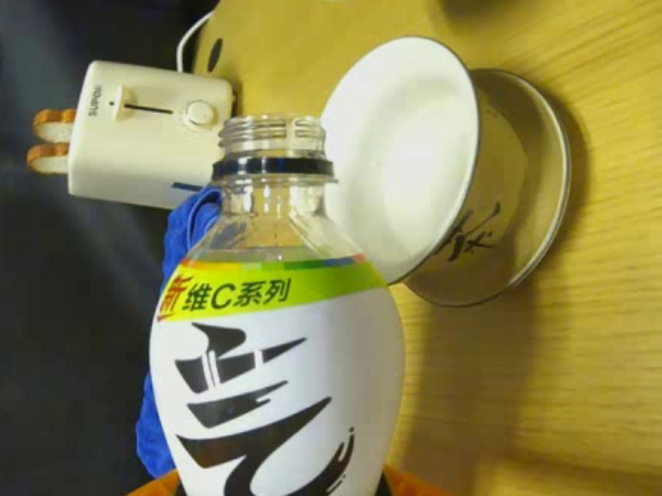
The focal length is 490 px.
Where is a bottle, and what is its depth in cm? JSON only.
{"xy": [274, 332], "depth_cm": 8.8}
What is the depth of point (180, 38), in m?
0.75
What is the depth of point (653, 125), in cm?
12.2
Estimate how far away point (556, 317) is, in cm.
15.8
